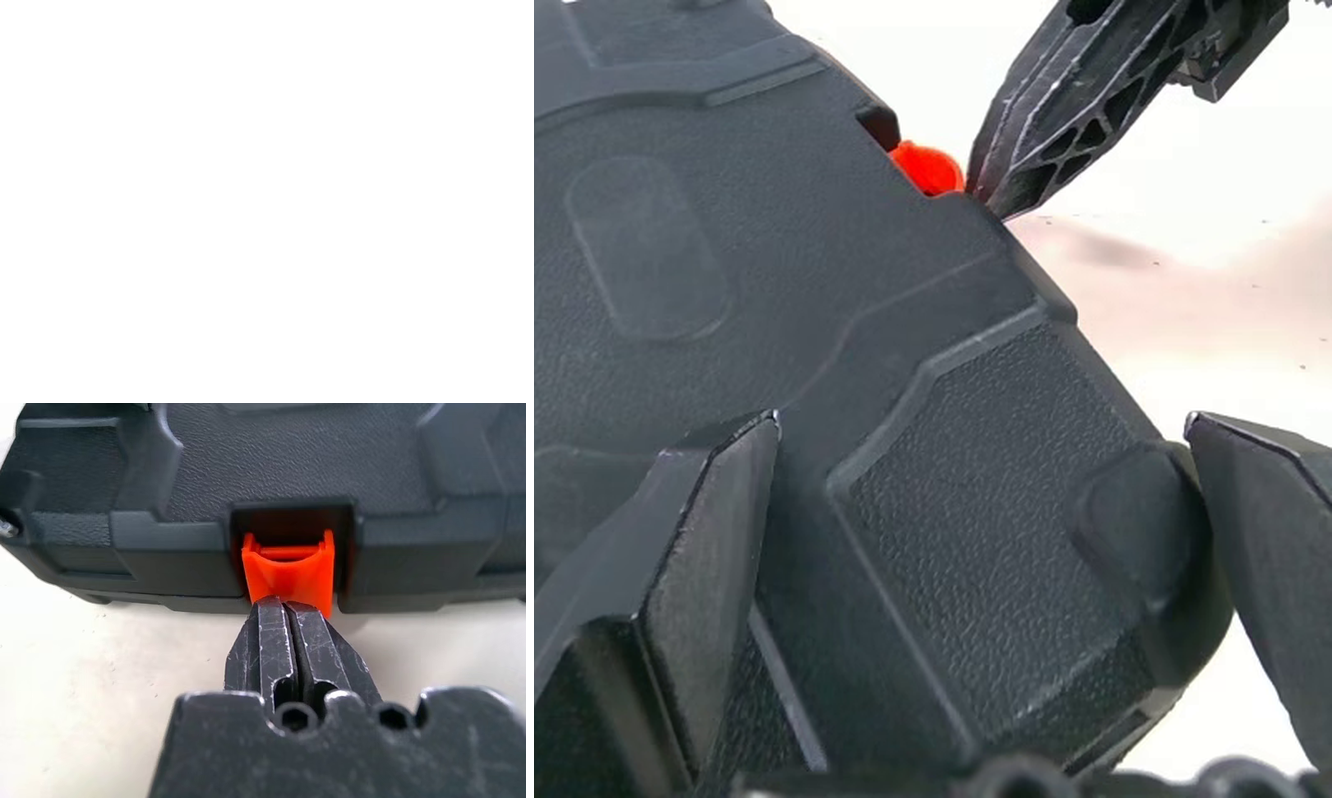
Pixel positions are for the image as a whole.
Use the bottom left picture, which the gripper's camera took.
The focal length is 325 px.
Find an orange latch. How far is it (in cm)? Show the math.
Location: (287, 572)
Opposite edges: (244, 573), (334, 573)
Size in the image = 334 − 244 = 90 px
True size ≈ 2.6 cm
Depth = focal length × true size / size in the image = 325 × 2.6 / 90 = 9.4 cm
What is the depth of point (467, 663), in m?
0.117
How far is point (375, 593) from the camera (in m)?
0.110
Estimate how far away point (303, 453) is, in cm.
9.4
